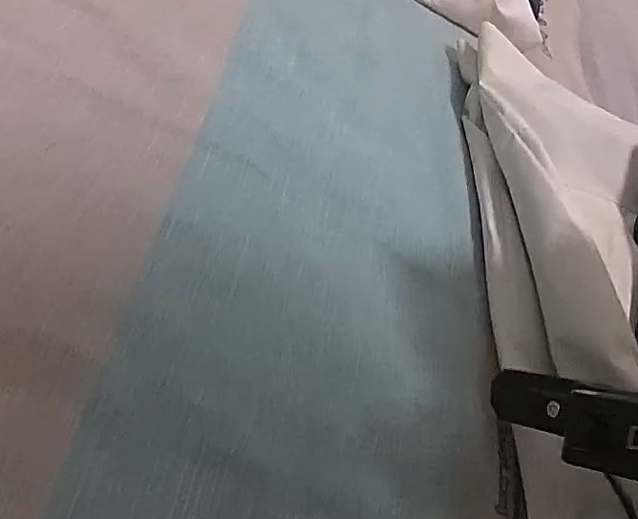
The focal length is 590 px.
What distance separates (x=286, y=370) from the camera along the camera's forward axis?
203 millimetres

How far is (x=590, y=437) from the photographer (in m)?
0.17

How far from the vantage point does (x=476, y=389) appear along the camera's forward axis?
242 mm

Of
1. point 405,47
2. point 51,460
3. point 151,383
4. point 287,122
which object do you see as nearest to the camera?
point 51,460

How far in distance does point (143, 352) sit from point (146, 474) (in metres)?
0.04

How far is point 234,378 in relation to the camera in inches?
7.57

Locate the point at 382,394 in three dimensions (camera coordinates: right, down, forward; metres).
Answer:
(0.025, 0.050, 0.217)

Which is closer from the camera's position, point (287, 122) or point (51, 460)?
point (51, 460)

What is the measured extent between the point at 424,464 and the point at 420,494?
0.040 feet

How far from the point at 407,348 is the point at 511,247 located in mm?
106

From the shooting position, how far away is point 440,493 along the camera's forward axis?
0.21m

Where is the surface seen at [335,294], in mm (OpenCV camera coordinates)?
(7, 14, 231)

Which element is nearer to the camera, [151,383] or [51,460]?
[51,460]

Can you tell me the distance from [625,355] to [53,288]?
223mm

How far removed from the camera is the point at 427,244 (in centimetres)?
27.3

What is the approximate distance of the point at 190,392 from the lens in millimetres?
182

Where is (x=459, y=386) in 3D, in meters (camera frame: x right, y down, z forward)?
(0.061, 0.050, 0.238)

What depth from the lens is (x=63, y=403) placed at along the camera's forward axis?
0.16 m

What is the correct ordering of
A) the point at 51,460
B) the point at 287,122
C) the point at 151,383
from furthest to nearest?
the point at 287,122 → the point at 151,383 → the point at 51,460

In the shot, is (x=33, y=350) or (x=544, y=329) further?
(x=544, y=329)

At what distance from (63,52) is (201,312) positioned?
144 millimetres

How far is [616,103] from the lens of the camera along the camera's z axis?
0.50 meters

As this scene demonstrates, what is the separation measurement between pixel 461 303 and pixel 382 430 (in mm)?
81
